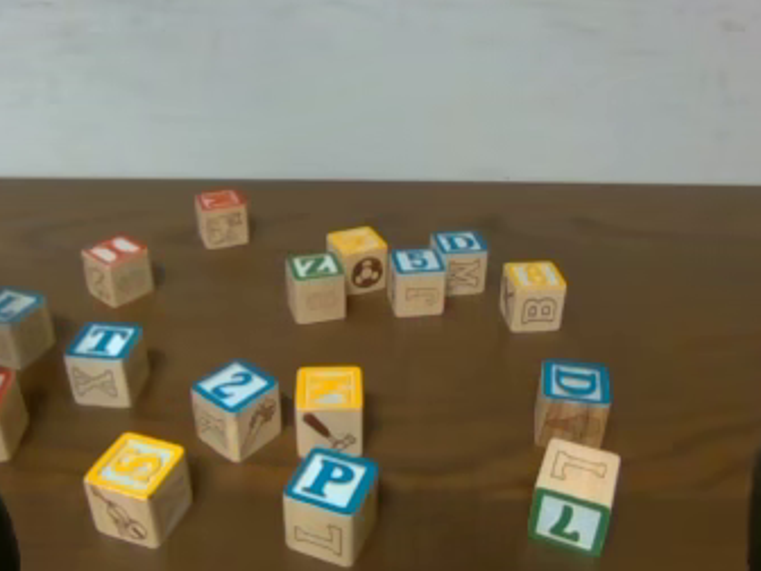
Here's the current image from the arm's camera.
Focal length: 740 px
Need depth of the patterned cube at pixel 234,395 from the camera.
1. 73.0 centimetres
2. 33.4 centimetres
2

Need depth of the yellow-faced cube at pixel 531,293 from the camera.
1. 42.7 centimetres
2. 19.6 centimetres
1

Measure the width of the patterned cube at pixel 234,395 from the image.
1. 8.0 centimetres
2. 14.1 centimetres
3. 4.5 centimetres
3

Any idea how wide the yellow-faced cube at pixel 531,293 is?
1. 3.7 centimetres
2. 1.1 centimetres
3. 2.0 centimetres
1

